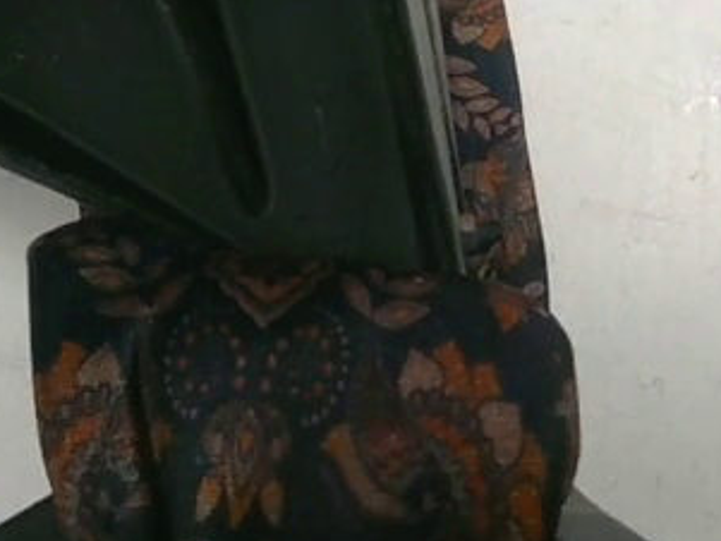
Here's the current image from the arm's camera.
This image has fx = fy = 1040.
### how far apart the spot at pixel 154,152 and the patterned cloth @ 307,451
I'd say 0.038 meters.

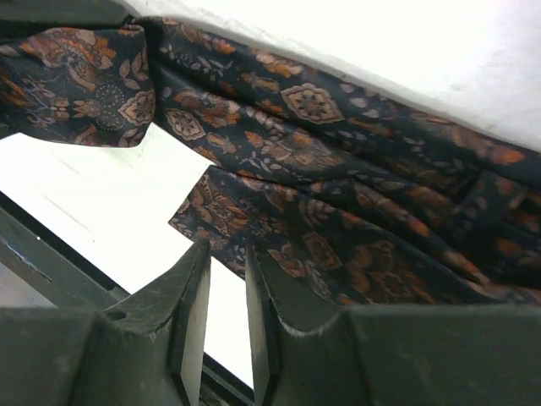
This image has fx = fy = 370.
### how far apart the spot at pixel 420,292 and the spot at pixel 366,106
I'd say 0.067 meters.

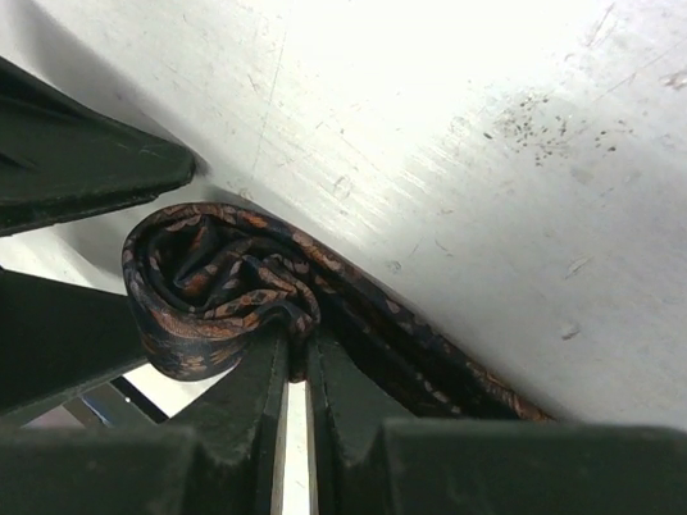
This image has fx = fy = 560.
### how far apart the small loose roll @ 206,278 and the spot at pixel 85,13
I'd say 0.073 meters.

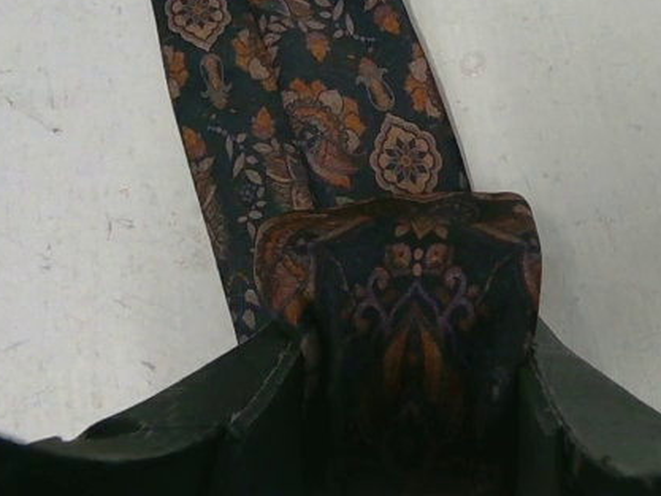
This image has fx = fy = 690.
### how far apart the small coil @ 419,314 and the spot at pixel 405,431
I'd say 0.019 meters.

